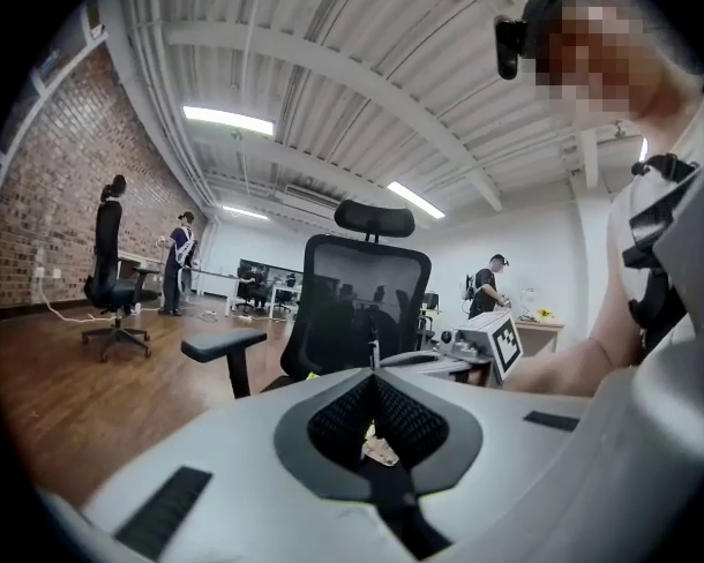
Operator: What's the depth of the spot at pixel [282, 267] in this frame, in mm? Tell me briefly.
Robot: In camera coordinates, the spot at pixel [282, 267] has a depth of 4337 mm.
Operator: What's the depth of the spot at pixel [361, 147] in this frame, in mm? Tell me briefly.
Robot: In camera coordinates, the spot at pixel [361, 147] has a depth of 2169 mm.
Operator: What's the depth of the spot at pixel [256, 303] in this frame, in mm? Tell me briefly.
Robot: In camera coordinates, the spot at pixel [256, 303] has a depth of 3874 mm.
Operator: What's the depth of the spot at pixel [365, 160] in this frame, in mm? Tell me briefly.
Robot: In camera coordinates, the spot at pixel [365, 160] has a depth of 2453 mm.
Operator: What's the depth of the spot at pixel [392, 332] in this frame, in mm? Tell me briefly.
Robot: In camera coordinates, the spot at pixel [392, 332] has a depth of 603 mm.
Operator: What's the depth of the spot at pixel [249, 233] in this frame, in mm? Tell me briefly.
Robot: In camera coordinates, the spot at pixel [249, 233] has a depth of 4021 mm.
